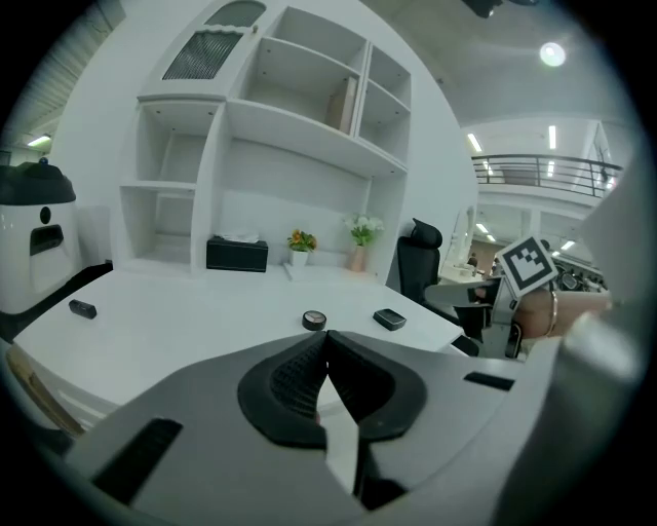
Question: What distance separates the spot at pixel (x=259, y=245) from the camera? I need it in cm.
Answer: From where the picture was taken, the spot at pixel (x=259, y=245) is about 52.2 centimeters away.

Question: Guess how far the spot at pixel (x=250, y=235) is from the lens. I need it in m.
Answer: The spot at pixel (x=250, y=235) sits 0.558 meters from the camera.

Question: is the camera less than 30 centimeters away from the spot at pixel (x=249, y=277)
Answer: No

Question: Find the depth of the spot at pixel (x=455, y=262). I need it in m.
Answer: Along the camera's viewing axis, the spot at pixel (x=455, y=262) is 1.480 meters out.

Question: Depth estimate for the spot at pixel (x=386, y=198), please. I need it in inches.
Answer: From the viewpoint of this photo, the spot at pixel (x=386, y=198) is 26.5 inches away.

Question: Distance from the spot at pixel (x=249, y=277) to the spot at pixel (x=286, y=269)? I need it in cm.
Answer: The spot at pixel (x=249, y=277) lies at a distance from the spot at pixel (x=286, y=269) of about 16.3 centimeters.

